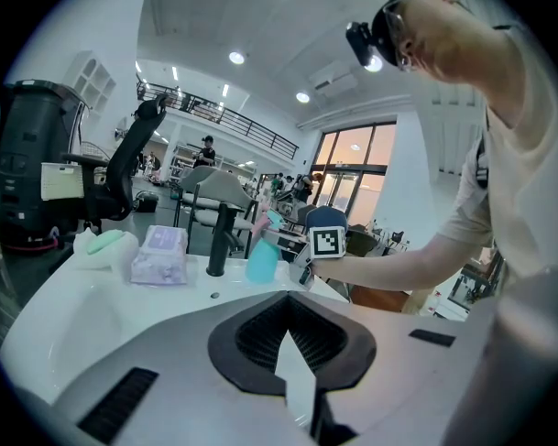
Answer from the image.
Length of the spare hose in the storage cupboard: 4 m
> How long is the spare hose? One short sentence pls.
The spare hose is 4 m long.
> What's the camera's distance to the point at (261,258)? Answer in meters.
0.34 m
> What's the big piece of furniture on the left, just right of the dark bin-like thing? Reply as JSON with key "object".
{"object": "office chair"}
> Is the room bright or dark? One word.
Bright
> Please determine how far apart the point at (261,258) and the surface at (325,181) are. Answer in meters.
5.42 m
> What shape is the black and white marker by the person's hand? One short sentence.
The marker is square.
